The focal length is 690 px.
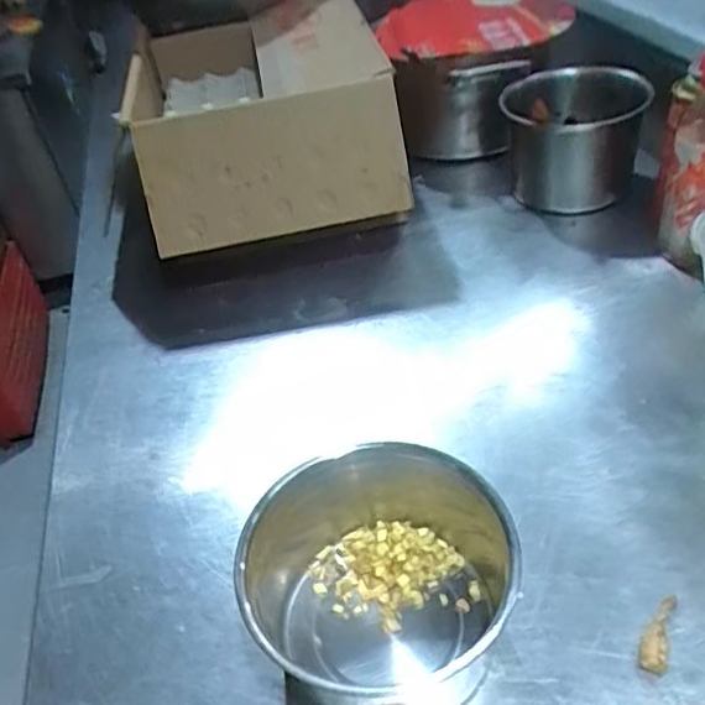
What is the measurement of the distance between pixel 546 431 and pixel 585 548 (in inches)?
4.98

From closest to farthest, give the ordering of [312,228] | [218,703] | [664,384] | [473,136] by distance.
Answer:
[218,703]
[664,384]
[312,228]
[473,136]

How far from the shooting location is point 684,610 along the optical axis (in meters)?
0.48

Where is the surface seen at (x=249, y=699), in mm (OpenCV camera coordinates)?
(-70, 237, 471)

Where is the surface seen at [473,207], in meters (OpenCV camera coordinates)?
(0.172, -0.208, 0.986)

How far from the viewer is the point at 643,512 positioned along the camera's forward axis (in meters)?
0.55

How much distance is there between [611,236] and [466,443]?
0.39 m

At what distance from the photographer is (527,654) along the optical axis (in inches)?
18.57

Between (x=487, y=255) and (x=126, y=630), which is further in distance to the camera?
(x=487, y=255)

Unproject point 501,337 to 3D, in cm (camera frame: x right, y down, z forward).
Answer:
(15.7, -1.6, 72.9)

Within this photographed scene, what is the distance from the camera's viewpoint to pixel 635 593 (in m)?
0.50

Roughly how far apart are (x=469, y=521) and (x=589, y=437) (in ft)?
0.49

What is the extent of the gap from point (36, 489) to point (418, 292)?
1256 millimetres

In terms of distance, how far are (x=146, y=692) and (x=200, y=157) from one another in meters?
0.55

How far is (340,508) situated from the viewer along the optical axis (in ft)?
1.81

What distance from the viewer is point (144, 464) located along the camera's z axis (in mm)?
647

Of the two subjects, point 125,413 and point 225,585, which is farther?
point 125,413

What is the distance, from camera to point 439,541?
536 mm

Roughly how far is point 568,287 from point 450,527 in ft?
1.21

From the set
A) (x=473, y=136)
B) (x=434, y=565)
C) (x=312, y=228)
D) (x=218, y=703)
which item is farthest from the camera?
(x=473, y=136)

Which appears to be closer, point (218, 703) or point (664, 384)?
point (218, 703)

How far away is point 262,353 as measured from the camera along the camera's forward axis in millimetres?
751

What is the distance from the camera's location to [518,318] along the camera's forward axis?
751mm
